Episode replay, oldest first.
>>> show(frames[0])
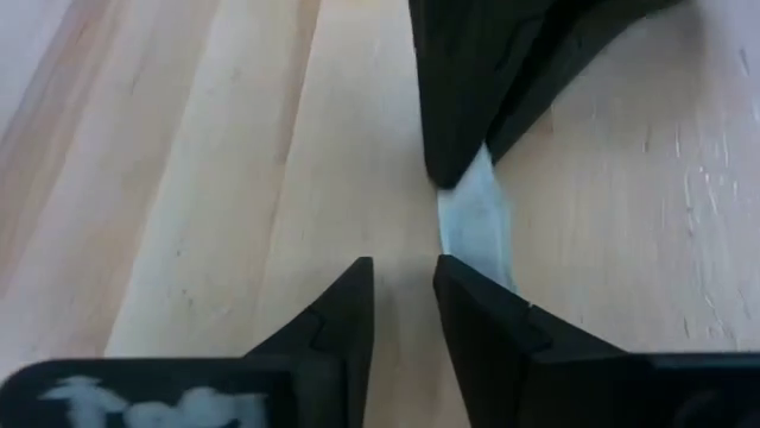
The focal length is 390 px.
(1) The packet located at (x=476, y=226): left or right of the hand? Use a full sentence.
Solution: Relative to the gripper, the packet located at (x=476, y=226) is on the right.
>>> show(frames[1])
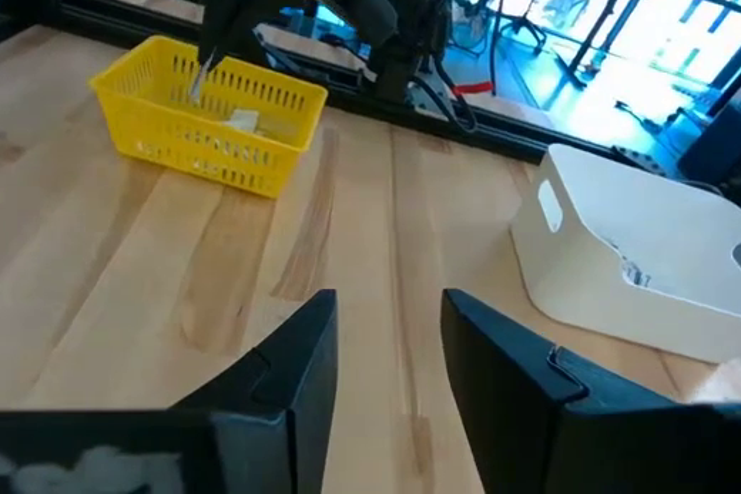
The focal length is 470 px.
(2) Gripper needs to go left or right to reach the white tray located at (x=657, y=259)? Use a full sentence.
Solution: Horizontally, the white tray located at (x=657, y=259) is offset from the gripper to the right.
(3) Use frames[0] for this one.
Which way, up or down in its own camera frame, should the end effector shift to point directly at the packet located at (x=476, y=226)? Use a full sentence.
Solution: In the camera picture, the vertical way to aim at the packet located at (x=476, y=226) is up.
